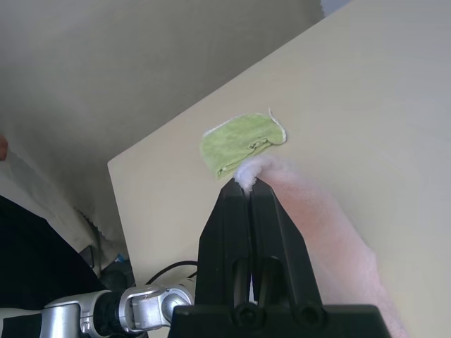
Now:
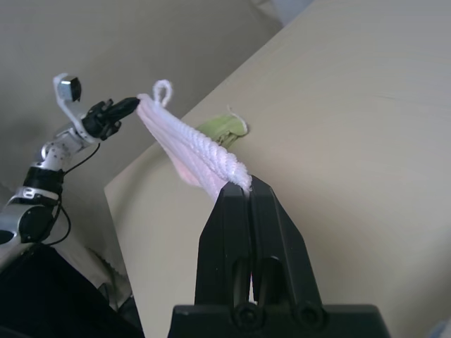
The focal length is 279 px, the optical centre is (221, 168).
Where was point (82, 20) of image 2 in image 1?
out of view
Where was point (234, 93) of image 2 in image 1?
[272, 87]
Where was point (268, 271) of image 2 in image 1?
on the gripper
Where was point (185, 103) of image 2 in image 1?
[204, 73]
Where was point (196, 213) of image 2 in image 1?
hidden
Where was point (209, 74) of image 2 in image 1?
[236, 46]
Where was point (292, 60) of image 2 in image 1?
[348, 65]
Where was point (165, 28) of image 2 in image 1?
out of view
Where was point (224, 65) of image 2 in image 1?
[254, 38]
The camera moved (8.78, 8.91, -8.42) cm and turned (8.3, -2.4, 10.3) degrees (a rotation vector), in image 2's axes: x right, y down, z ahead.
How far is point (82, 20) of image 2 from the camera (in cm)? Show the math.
Match in image 1: out of view, so can't triangulate
Estimated depth ~ 101.3 cm
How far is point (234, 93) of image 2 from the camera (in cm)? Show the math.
Match in image 1: (272, 87)
Lens distortion: small
With the camera's turn undone = (272, 87) rotated by (-8.3, 2.4, -10.3) degrees = (271, 120)
Disparity in x = 271 - 234 = 37 px
Pixels from centre = 271 - 221 = 50 px
Depth = (focal length * move right - pixels from centre * move ahead) / disparity = (279 * 8.78 - 50 * (-8.42)) / 37 = (2449.62 - (-421)) / 37 = 2870.62 / 37 = 77.6 cm
